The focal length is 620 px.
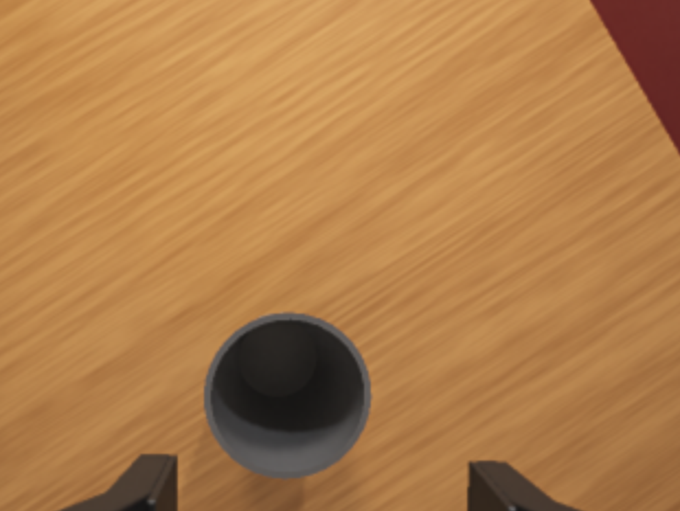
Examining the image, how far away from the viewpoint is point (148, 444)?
0.346 meters

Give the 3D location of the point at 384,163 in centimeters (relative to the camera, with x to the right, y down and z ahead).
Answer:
(2.5, -5.3, 36.3)

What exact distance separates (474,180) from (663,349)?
154mm

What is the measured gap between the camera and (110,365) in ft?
1.122

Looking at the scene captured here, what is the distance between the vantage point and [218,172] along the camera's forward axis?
34.9cm

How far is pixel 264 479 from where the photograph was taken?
35.7cm

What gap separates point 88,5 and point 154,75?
2.04 inches

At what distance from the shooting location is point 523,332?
37.8 cm

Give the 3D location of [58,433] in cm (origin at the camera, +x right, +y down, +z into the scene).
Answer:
(-16.1, 10.2, 33.8)

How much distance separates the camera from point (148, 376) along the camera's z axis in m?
0.345

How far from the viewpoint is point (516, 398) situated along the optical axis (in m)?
0.379

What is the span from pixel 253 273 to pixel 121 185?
0.292ft

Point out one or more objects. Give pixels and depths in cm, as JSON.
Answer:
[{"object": "cup", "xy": [288, 395], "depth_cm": 35.3}]

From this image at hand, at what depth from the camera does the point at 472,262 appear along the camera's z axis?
37.3 centimetres
